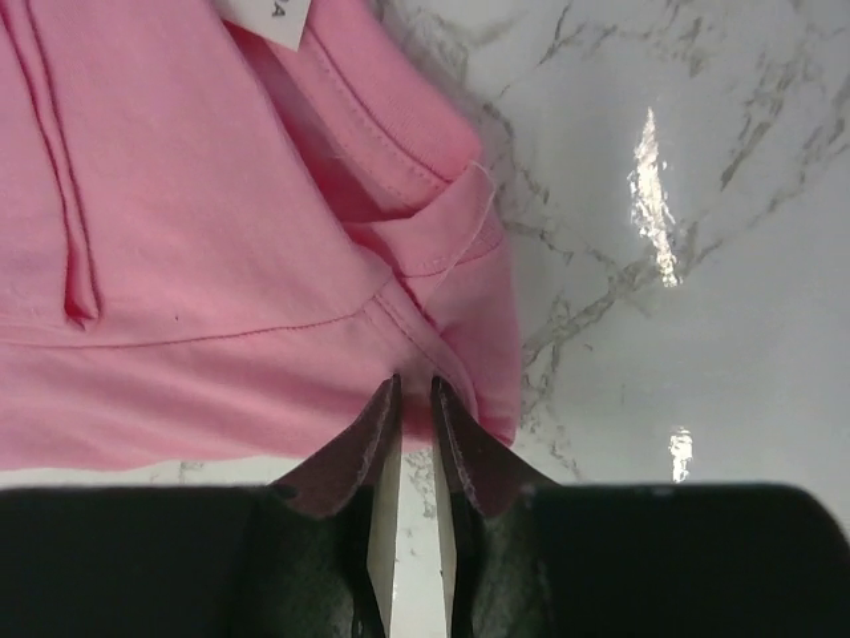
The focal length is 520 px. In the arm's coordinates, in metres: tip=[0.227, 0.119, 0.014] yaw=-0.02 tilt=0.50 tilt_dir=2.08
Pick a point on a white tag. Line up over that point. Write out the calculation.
White tag: pixel (279, 20)
Going straight down, the gripper lands at: (415, 392)
Gap right in the image: about -0.028 m
Gap up in the image: about 0.093 m
Image right, in the arm's axes = (cos(yaw), sin(yaw)) = (cos(-0.02), sin(-0.02)) = (1.000, -0.020)
Image up, in the arm's axes = (-sin(yaw), cos(yaw)) = (0.020, 1.000)
Move = gap right * image right + gap up * image up = -0.028 * (1.000, -0.020) + 0.093 * (0.020, 1.000) = (-0.026, 0.094) m
New position = tip + move = (0.227, 0.119) + (-0.026, 0.094) = (0.201, 0.213) m
Length of the move = sqrt((-0.026)^2 + 0.094^2) = 0.098 m
Already lined up (within 0.02 m)? 0.098 >= 0.02, so no
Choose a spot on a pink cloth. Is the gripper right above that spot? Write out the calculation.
Pink cloth: pixel (237, 213)
Going straight down, the gripper lands at: (415, 392)
Gap right in the image: about -0.047 m
Gap up in the image: about 0.050 m
Image right, in the arm's axes = (cos(yaw), sin(yaw)) = (cos(-0.02), sin(-0.02)) = (1.000, -0.020)
Image up, in the arm's axes = (-sin(yaw), cos(yaw)) = (0.020, 1.000)
Move = gap right * image right + gap up * image up = -0.047 * (1.000, -0.020) + 0.050 * (0.020, 1.000) = (-0.046, 0.051) m
New position = tip + move = (0.227, 0.119) + (-0.046, 0.051) = (0.181, 0.170) m
Length of the move = sqrt((-0.046)^2 + 0.051^2) = 0.069 m
Lined up (within 0.02 m)? 0.069 >= 0.02, so no
